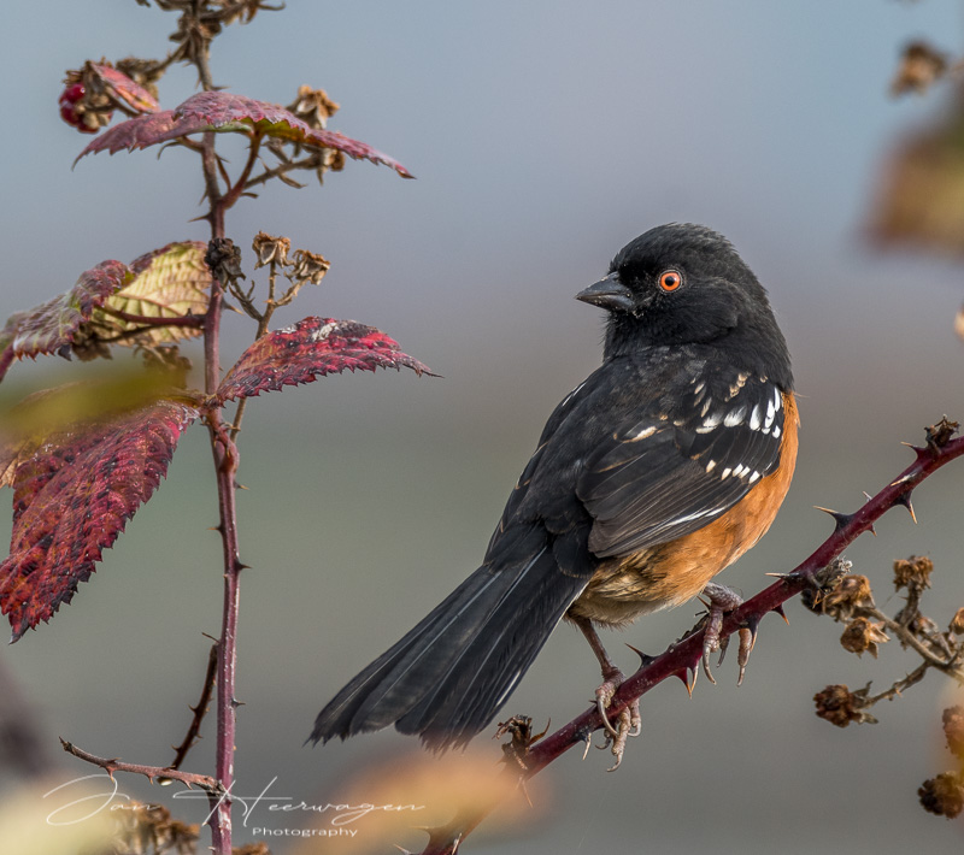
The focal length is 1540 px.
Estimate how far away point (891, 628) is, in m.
0.366
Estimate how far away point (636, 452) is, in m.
0.515
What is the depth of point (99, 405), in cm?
35.5
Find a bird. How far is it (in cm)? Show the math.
Pixel: (611, 497)
Endpoints: (428, 743), (765, 290)
Apparent size = sqrt((765 - 428)^2 + (743 - 290)^2) = 565 px
Real size: about 18.7 cm
Depth = focal length * real size / apparent size = 1540 * 18.7 / 565 = 51.0 cm
